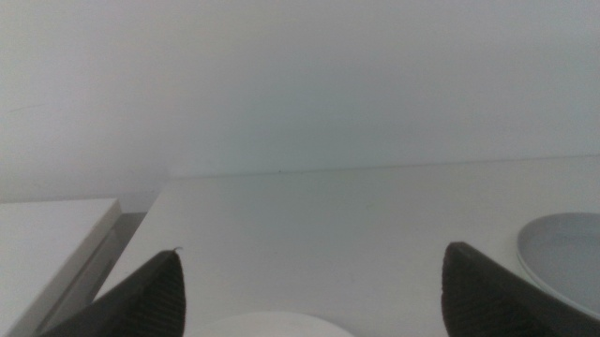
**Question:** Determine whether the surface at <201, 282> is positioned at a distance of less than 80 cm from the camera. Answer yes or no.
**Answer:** Yes

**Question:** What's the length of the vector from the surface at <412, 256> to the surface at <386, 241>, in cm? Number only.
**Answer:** 3.6

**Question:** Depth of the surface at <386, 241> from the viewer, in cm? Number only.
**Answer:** 47.3

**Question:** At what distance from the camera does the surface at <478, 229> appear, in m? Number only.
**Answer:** 0.485

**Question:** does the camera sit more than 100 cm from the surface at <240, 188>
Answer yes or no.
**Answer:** No

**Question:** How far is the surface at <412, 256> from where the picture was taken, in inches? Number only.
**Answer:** 17.5

